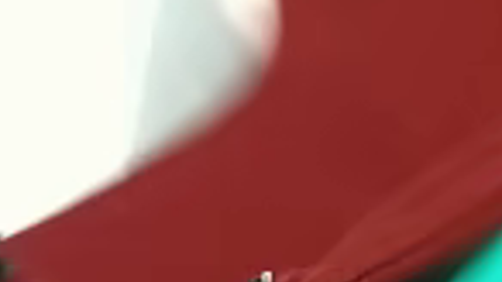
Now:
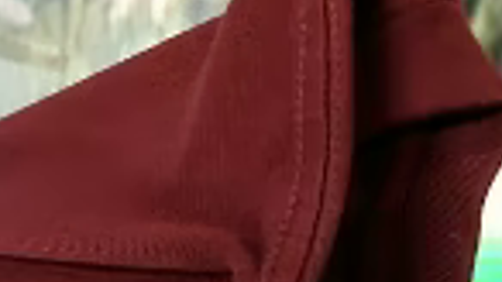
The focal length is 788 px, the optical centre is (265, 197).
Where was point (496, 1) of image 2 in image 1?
out of view
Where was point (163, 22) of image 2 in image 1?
out of view
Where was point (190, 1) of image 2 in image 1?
out of view
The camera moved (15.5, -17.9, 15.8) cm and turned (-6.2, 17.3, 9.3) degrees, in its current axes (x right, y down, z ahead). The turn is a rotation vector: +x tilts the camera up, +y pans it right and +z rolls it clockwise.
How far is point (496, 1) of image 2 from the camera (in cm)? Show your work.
In image 1: out of view, so can't triangulate
Depth by eye ≈ 20.5 cm
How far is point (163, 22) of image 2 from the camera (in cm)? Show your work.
In image 1: out of view, so can't triangulate
Depth by eye ≈ 30.8 cm
